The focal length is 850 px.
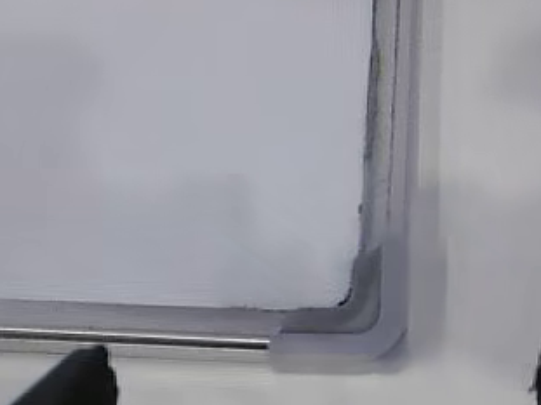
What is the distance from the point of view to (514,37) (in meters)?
0.364

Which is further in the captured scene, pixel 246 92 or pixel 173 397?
pixel 246 92

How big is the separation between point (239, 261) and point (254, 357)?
41 millimetres

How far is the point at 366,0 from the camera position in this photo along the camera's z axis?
1.230 feet

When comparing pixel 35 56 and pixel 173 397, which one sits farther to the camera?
pixel 35 56

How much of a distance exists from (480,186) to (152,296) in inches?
5.27

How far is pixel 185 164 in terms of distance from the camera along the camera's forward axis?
1.149 feet

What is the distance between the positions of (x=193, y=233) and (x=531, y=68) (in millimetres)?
157

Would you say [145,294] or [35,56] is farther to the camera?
[35,56]

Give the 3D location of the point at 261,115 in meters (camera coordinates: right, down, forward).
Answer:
(-0.004, -0.036, 0.356)

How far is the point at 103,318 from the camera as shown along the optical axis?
1.035 feet

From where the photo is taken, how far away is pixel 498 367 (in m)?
0.296

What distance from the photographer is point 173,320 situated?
0.310m

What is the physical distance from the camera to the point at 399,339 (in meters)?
0.292

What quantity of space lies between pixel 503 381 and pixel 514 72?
0.441ft

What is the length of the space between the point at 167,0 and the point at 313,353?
0.187 m

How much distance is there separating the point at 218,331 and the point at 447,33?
166mm

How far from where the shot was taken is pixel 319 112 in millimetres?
352

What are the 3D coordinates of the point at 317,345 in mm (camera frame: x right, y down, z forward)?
(16, 49, 292)

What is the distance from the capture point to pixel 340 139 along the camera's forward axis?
34.4cm

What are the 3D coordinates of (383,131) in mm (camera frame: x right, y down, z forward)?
(45, -29, 341)
